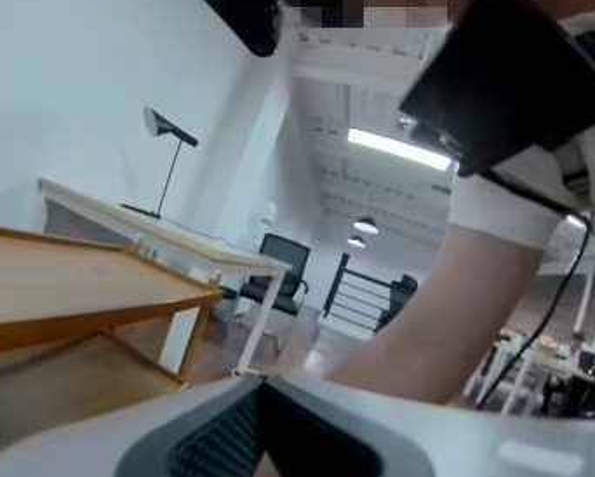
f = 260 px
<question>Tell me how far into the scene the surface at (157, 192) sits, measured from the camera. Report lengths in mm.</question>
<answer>1497 mm.</answer>
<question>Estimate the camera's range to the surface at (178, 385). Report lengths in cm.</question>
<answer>46 cm.</answer>
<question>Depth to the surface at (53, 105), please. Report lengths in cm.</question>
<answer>71 cm.</answer>
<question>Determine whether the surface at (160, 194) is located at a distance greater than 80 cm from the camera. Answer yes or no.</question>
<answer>Yes.</answer>
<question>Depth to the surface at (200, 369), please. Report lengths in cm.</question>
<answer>126 cm.</answer>
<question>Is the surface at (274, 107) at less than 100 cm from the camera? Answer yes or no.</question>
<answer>No.</answer>
